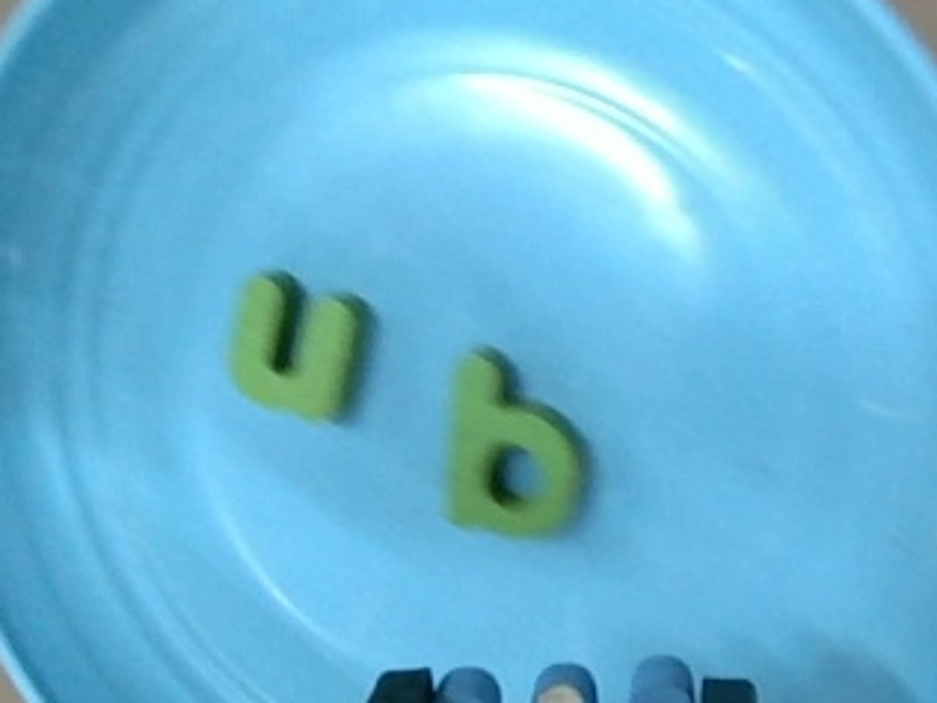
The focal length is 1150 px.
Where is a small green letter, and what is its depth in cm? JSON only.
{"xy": [496, 496], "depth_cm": 20.4}
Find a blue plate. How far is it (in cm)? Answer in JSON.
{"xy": [469, 262], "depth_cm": 20.4}
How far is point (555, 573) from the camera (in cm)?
20.9
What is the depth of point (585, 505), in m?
0.207
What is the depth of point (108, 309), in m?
0.215
